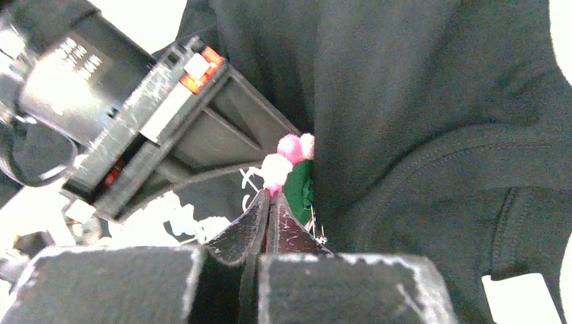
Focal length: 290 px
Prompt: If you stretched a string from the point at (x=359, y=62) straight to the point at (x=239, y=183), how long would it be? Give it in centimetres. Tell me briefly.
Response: 12.6 cm

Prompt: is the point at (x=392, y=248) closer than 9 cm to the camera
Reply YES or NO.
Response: NO

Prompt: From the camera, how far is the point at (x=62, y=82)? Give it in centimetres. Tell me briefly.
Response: Roughly 11.8 cm from the viewpoint.

